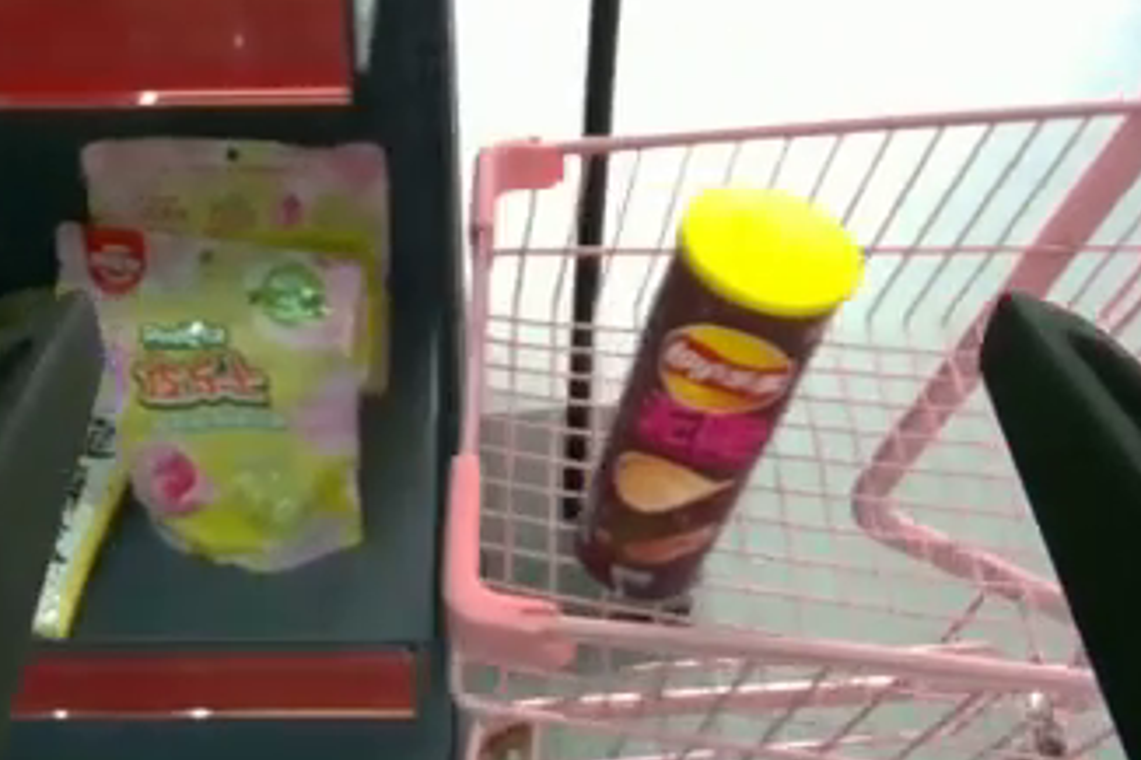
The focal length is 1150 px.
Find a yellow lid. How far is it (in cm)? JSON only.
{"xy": [768, 246], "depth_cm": 43.2}
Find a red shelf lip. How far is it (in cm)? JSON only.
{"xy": [190, 36], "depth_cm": 35.9}
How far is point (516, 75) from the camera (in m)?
2.040
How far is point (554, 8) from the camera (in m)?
2.156
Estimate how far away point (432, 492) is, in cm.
73.1
